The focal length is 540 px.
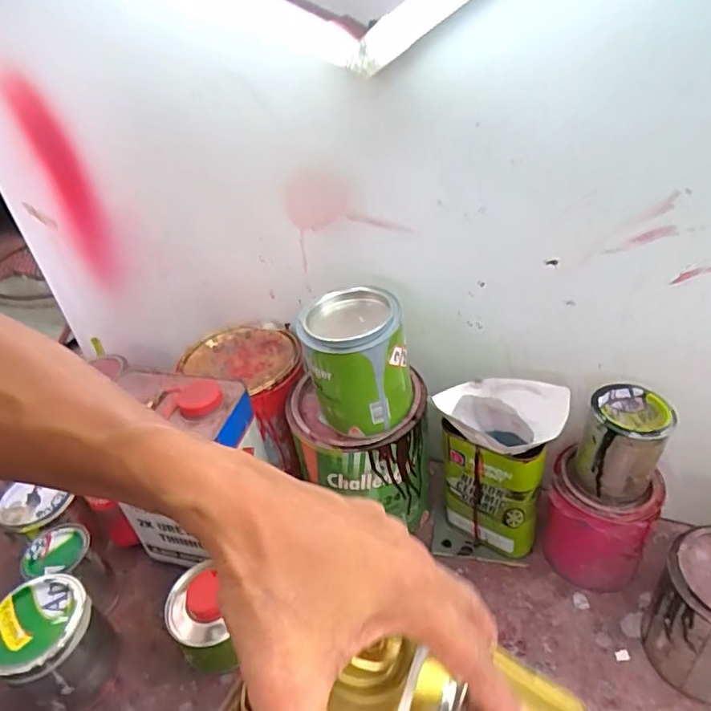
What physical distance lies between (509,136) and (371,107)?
0.170 m

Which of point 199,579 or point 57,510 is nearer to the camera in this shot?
point 199,579

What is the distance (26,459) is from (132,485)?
57mm

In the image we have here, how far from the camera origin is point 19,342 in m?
0.274

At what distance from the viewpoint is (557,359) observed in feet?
2.030

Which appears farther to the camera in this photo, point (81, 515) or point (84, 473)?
point (81, 515)

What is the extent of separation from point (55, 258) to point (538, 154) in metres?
0.811

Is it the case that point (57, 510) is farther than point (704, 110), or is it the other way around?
point (57, 510)

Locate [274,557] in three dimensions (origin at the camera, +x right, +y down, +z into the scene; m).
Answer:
(-0.034, 0.084, 0.226)

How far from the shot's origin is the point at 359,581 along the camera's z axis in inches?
8.96

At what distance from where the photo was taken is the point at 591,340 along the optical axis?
0.588 m

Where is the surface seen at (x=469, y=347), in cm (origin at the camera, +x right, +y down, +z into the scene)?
(13.8, -1.0, 65.9)

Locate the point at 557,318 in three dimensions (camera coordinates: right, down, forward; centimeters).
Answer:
(21.8, -4.0, 58.7)

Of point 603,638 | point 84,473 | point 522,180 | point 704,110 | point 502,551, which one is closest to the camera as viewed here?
point 84,473

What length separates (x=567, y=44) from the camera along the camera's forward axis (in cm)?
43.2

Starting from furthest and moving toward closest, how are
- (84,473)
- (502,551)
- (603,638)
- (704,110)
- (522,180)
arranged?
(502,551) > (603,638) > (522,180) > (704,110) > (84,473)

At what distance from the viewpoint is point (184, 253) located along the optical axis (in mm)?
794

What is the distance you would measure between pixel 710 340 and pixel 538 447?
0.644ft

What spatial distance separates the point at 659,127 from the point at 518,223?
146mm

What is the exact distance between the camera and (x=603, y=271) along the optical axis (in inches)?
21.03

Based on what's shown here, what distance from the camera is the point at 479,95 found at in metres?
0.467

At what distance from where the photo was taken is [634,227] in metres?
0.498

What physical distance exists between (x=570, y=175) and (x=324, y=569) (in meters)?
0.421
